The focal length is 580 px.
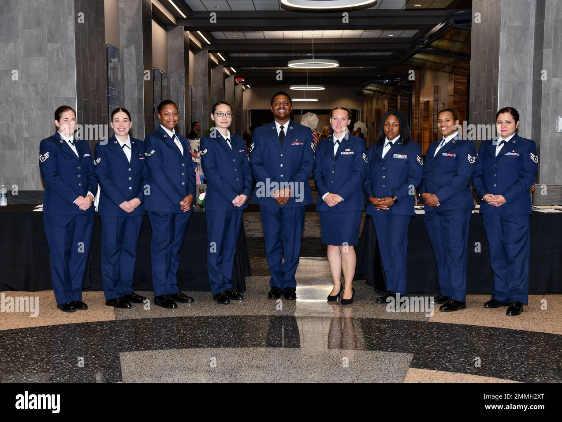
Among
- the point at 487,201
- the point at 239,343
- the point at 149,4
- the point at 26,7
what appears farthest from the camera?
the point at 149,4

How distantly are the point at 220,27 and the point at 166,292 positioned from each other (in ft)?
37.8

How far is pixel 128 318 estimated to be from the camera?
457cm

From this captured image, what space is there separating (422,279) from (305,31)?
12655mm

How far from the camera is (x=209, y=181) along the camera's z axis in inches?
195

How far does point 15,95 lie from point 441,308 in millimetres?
5709

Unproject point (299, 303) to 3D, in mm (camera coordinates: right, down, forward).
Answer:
(158, 805, 5032)

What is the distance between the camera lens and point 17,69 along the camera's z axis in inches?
283

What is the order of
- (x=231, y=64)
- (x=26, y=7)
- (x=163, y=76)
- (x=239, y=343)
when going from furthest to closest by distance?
(x=231, y=64), (x=163, y=76), (x=26, y=7), (x=239, y=343)

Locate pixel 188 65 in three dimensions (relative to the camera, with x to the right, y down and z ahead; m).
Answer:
(-2.59, -4.08, 16.15)

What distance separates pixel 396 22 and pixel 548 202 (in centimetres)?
937

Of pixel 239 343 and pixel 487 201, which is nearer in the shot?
pixel 239 343

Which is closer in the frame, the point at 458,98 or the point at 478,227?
the point at 478,227

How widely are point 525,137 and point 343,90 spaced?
27.6 m

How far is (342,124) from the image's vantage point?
4.87m

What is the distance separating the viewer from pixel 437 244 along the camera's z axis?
16.4 ft

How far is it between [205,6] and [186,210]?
1062 cm

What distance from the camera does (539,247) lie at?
5.29 m

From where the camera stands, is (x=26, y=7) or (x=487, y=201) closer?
(x=487, y=201)

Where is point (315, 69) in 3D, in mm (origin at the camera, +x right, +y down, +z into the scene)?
(1522, -6234, 25550)

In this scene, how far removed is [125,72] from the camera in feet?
36.7

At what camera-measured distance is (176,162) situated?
4889 millimetres

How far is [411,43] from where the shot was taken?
725 inches
